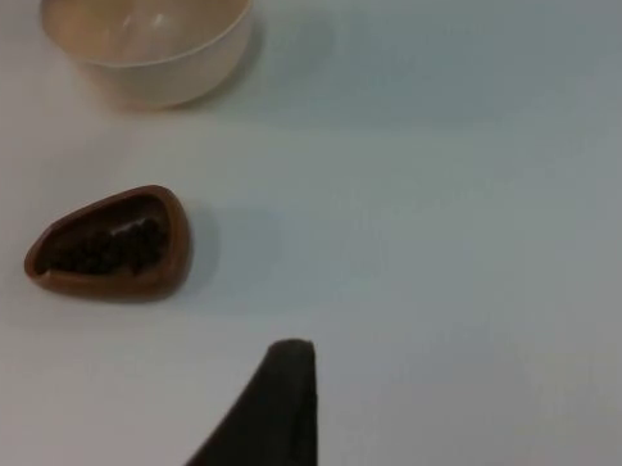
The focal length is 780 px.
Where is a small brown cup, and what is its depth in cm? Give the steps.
Position in the image: (121, 209)
Edges: (36, 241), (189, 241)
Span in the image = 189 - 36 = 153 px
Actual span ≈ 9.2 cm
Distance from the camera = focal length * actual span / span in the image = 780 * 9.2 / 153 = 46.9 cm
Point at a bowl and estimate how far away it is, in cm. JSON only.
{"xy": [158, 36], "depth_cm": 60.4}
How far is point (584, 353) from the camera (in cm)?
42.2
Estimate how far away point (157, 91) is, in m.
0.522
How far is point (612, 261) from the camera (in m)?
0.459
